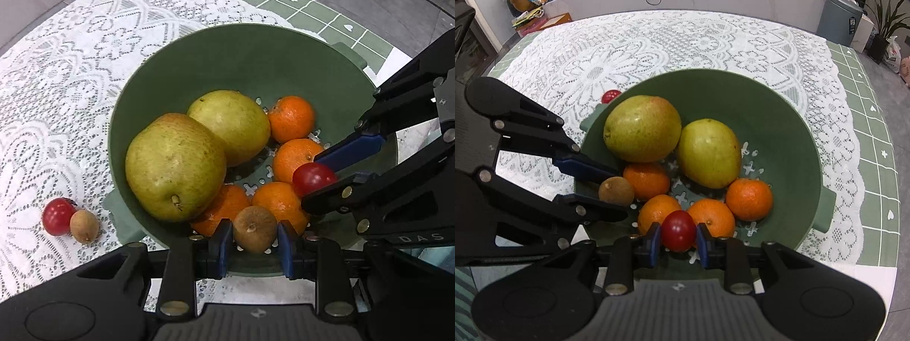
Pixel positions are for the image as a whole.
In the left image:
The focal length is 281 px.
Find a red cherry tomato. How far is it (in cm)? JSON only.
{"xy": [314, 178], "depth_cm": 18.1}
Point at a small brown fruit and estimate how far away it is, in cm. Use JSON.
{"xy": [255, 229], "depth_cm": 14.4}
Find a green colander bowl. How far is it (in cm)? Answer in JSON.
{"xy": [241, 60], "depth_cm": 24.1}
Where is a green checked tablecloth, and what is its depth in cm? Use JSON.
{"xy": [293, 4], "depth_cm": 38.1}
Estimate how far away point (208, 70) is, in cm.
23.5
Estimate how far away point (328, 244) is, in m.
0.100
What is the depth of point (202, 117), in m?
0.198
